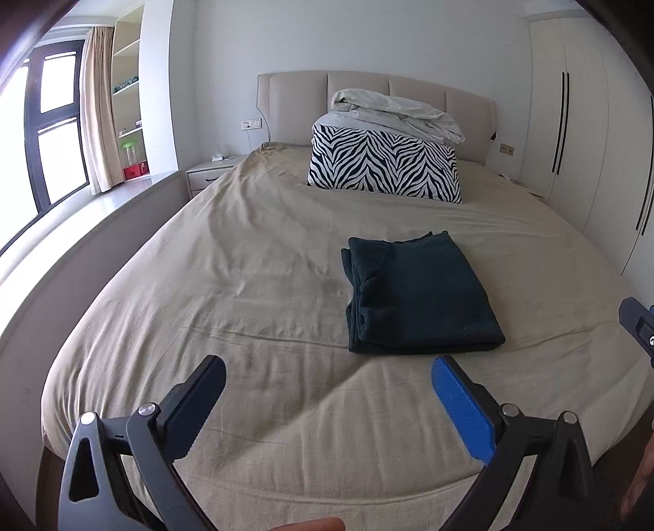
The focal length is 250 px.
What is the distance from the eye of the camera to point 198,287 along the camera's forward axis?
1.300 feet

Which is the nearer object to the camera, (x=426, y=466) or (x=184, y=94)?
(x=426, y=466)

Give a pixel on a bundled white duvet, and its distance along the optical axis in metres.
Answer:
(396,111), 0.813 metres

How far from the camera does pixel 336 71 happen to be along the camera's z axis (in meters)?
1.262

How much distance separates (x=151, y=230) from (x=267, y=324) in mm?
1416

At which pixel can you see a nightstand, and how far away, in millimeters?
(208,171), 1482 millimeters

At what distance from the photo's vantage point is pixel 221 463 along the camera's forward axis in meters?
0.197

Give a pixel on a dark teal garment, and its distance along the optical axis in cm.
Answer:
(420, 294), 38.4 cm

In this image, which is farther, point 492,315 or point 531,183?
point 531,183

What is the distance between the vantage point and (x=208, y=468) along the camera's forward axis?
0.618 ft

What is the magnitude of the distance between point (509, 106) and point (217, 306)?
7.962 feet

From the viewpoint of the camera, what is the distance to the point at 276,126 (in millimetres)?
1499

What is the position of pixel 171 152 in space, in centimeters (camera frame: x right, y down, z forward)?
(-115.5, -97.0, 140.8)

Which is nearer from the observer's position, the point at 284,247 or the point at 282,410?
the point at 282,410

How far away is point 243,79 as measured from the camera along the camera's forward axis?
1.347 meters

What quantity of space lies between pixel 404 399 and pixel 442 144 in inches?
39.08

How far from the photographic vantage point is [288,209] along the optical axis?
2.168ft

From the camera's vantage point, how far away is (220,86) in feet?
4.506

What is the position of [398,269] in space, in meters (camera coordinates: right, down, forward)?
(0.123, -0.025, 0.426)

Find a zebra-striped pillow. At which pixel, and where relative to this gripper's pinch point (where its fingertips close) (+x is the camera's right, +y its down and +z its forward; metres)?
[384,168], offset (0.196, -0.435, 0.659)

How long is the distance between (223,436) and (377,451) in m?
0.165

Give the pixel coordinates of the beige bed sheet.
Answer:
(245,286)
